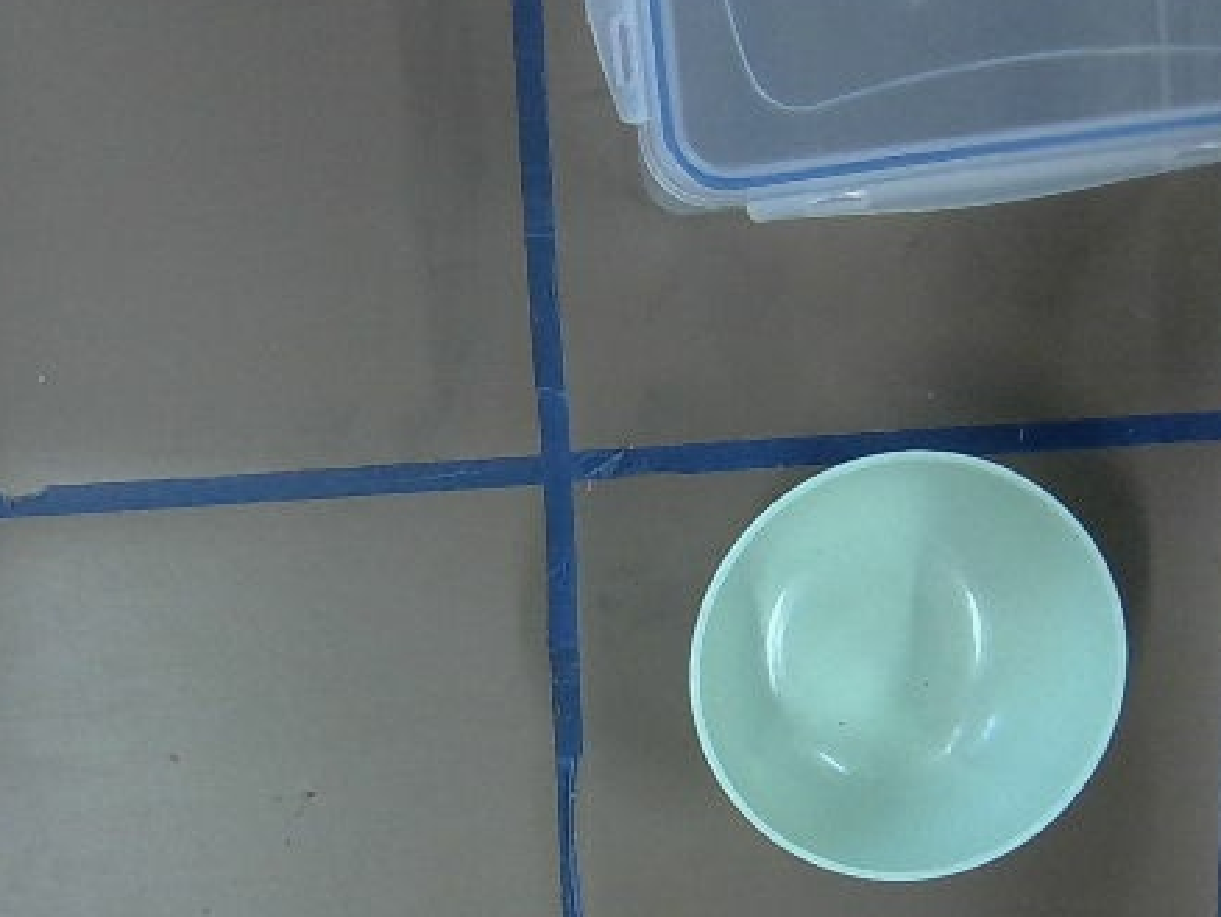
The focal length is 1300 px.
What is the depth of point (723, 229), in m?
0.429
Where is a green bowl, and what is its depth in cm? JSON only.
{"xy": [910, 659], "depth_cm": 45.0}
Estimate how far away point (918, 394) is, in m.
0.439
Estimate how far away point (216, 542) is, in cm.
44.5
